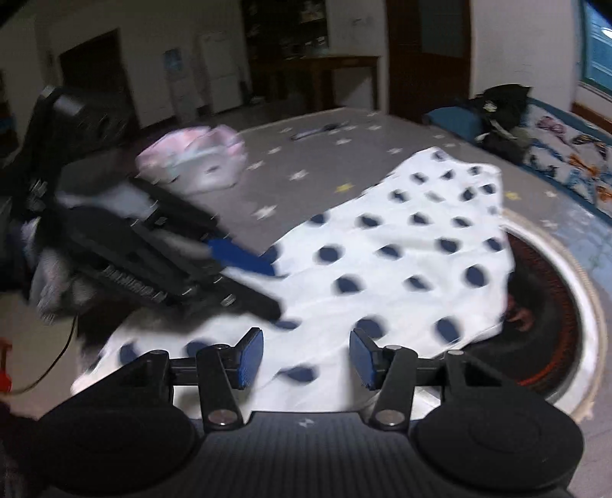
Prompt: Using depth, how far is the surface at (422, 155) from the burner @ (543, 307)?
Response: roughly 0.258 m

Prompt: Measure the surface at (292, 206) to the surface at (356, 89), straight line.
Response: Just about 2.830 m.

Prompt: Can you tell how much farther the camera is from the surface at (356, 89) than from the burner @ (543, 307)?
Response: The surface at (356, 89) is farther by 2.304 m.

